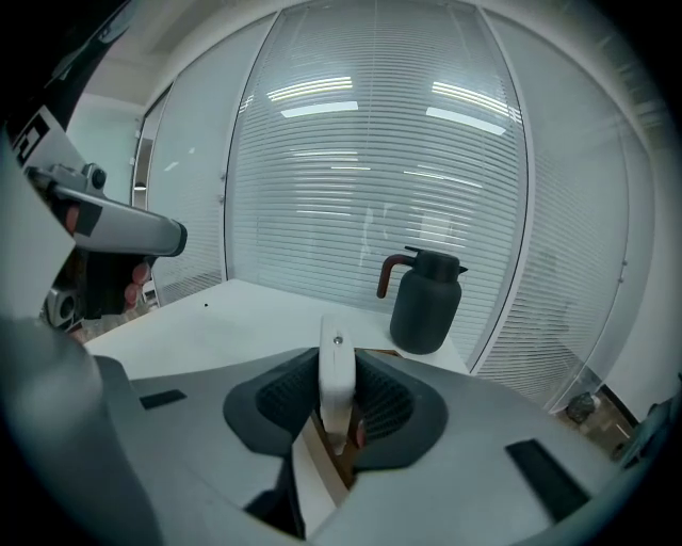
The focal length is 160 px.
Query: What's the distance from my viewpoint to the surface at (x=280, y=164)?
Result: 48.3cm
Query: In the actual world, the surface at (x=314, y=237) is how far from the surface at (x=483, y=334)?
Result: 67.6cm
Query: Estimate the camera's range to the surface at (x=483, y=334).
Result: 43.2cm
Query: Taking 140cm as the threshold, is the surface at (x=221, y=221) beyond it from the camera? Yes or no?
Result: No
